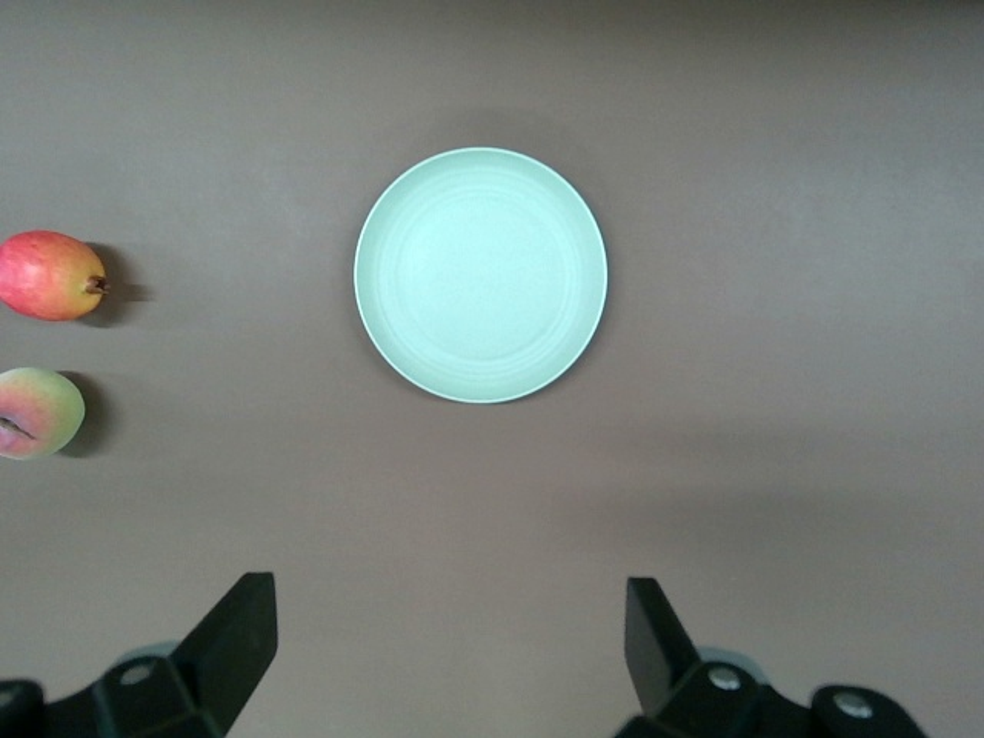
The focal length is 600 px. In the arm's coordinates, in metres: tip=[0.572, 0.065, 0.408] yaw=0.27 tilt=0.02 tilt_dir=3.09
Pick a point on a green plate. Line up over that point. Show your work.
Green plate: pixel (483, 269)
Where the gripper would land: (490, 390)
Offset right in the picture ≈ -0.004 m
Offset up in the picture ≈ 0.111 m
Picture right, in the arm's axes = (cos(yaw), sin(yaw)) = (cos(0.27), sin(0.27)) = (0.964, 0.267)
Picture up, in the arm's axes = (-sin(yaw), cos(yaw)) = (-0.267, 0.964)
Move = offset right × picture right + offset up × picture up = -0.004 × (0.964, 0.267) + 0.111 × (-0.267, 0.964) = (-0.033, 0.106) m
New position = tip + move = (0.572, 0.065) + (-0.033, 0.106) = (0.539, 0.171) m
Distance to move = √((-0.033)² + 0.106²) = 0.111 m
Lined up already (within 0.02 m)? 0.111 ≥ 0.02, so no
